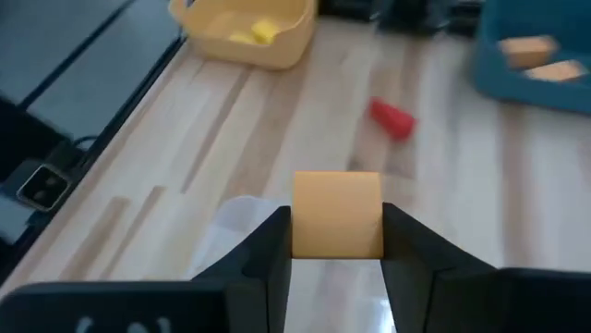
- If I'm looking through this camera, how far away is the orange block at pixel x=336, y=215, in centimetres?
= 9.7
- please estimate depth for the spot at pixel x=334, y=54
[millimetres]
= 480
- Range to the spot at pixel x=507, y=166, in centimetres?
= 35.9
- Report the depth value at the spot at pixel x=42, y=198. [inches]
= 13.5
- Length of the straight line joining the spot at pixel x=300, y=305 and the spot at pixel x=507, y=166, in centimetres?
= 29.5
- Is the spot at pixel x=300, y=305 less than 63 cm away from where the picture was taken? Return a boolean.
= true
